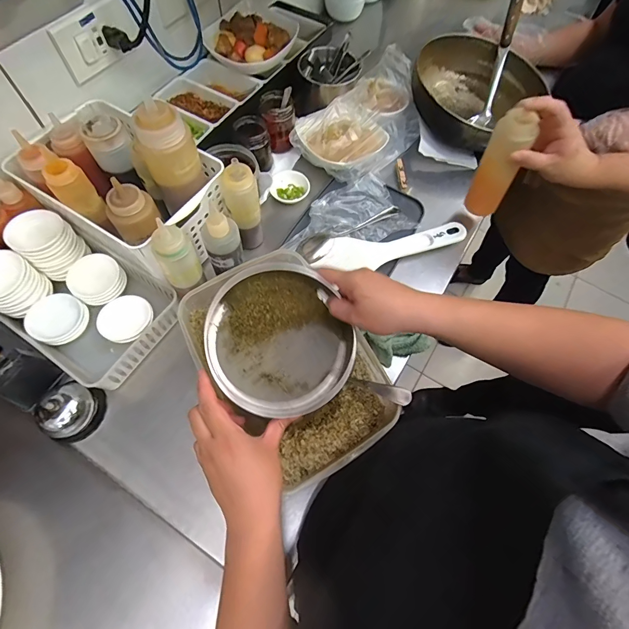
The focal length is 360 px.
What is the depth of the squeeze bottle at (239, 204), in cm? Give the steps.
Edges: (236, 159), (247, 249)
True size ≈ 14.0 cm
Apparent size = sqrt((247 - 236)^2 + (249 - 159)^2) = 91 px
Depth = focal length * true size / apparent size = 360 * 14.0 / 91 = 55.4 cm
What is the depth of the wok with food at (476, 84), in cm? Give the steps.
Edges: (429, 130), (514, 52)
True size ≈ 24.1 cm
Apparent size = sqrt((514 - 429)^2 + (130 - 52)^2) = 115 px
Depth = focal length * true size / apparent size = 360 * 24.1 / 115 = 75.4 cm
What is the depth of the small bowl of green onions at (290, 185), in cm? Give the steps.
Edges: (270, 187), (310, 187)
True size ≈ 7.5 cm
Apparent size = 310 - 270 = 40 px
Depth = focal length * true size / apparent size = 360 * 7.5 / 40 = 67.5 cm
